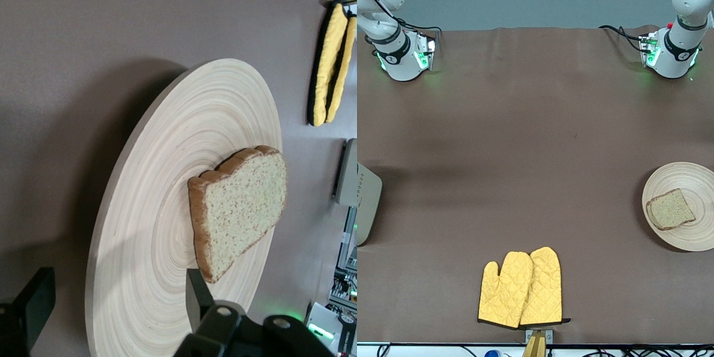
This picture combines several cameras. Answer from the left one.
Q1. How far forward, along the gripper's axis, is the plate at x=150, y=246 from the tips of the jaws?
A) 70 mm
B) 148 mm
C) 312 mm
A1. A

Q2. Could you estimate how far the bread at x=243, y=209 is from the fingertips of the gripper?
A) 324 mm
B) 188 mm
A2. B

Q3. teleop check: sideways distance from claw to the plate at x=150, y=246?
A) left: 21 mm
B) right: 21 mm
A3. B

